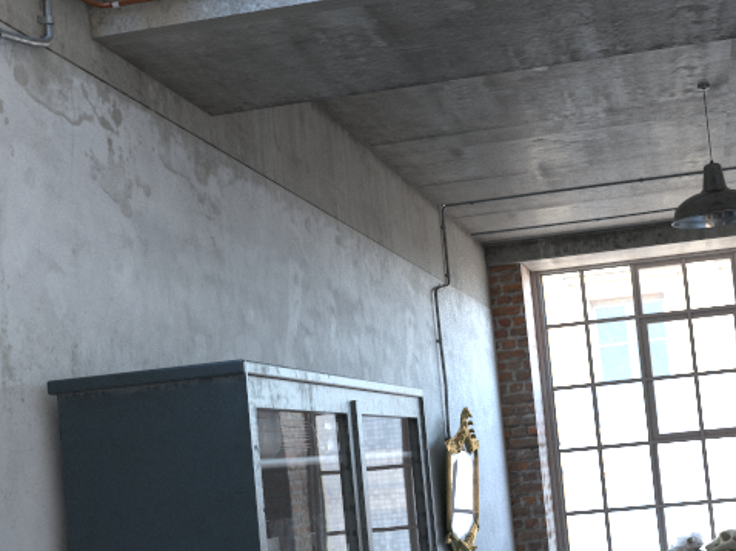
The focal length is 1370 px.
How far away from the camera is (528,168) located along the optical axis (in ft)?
30.6

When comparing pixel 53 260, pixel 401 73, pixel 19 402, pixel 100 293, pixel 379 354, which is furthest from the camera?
pixel 379 354

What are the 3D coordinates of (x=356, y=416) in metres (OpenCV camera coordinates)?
(-0.04, 0.49, 4.74)

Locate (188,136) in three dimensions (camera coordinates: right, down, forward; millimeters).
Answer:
(-674, -522, 5224)

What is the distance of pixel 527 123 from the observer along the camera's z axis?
26.5ft

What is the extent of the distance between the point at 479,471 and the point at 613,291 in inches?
119

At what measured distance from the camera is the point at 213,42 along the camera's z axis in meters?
4.60

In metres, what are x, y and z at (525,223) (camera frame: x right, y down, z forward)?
(1.34, -0.43, 11.55)

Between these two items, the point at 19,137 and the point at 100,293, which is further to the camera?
the point at 100,293

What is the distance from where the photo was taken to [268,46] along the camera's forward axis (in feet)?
15.4

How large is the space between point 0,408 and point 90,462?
295 mm

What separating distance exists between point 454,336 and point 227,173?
502cm

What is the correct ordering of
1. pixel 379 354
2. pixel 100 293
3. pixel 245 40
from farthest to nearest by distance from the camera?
pixel 379 354 → pixel 245 40 → pixel 100 293

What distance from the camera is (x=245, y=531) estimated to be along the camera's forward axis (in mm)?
3596

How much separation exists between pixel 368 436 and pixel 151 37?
5.31 ft

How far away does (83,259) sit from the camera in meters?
4.19

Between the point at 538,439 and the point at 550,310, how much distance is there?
1471 millimetres

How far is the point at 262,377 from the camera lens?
12.6ft

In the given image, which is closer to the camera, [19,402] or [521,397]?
[19,402]

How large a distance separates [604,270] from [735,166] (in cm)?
328

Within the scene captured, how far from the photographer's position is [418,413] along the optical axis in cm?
583

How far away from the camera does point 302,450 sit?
419 centimetres

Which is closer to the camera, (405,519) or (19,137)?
(19,137)
